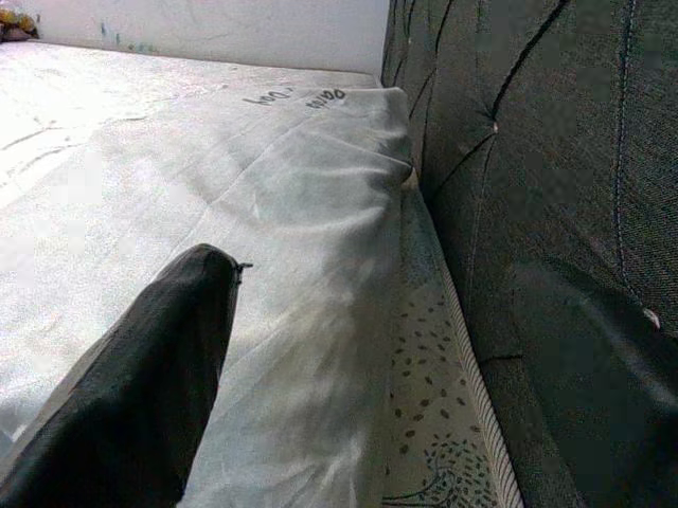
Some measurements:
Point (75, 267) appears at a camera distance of 22.3 centimeters.
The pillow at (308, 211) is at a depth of 28.3 centimeters.
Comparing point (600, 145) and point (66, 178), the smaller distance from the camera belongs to point (600, 145).
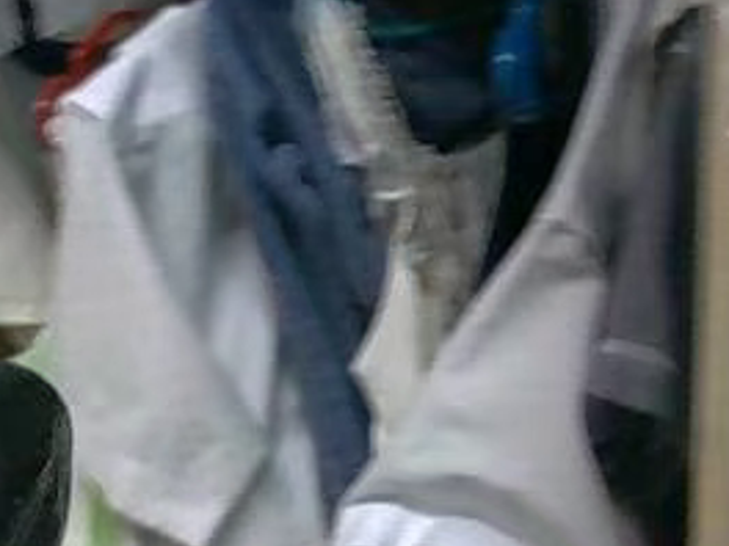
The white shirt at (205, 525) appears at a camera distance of 52.0 centimeters.
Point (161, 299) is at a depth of 50.1 centimeters.
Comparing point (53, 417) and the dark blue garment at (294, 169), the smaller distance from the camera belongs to point (53, 417).
